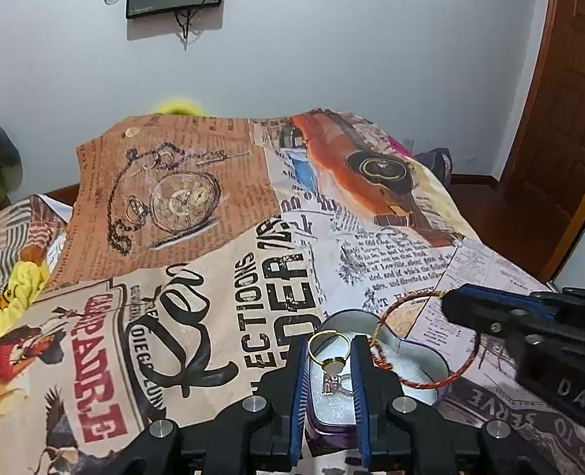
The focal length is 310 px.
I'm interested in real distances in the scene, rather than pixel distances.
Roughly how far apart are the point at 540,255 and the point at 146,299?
1869 mm

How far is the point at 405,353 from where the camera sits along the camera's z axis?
0.651 feet

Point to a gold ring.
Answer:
[328, 346]

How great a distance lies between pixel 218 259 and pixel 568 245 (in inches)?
49.62

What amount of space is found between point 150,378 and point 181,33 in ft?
4.306

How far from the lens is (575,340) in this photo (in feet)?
0.209

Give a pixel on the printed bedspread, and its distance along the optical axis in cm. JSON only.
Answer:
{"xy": [211, 256], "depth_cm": 34.2}

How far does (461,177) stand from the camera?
1865 millimetres

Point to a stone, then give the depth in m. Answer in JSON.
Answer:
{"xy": [333, 386], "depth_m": 0.173}

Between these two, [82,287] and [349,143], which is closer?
[82,287]

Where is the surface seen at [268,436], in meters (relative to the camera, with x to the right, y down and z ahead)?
(-0.008, 0.050, 0.066)

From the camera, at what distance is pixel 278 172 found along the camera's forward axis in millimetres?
539

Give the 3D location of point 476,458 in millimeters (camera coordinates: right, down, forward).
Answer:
(44, 54, 51)

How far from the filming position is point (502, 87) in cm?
146.4

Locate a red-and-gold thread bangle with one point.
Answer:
[423,341]

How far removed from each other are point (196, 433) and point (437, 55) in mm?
1790

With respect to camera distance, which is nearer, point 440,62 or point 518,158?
point 440,62

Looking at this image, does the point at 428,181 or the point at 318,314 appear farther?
the point at 428,181

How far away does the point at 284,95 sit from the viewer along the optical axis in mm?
1317

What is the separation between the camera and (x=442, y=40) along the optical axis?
1246mm

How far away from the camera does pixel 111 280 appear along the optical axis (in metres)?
0.394
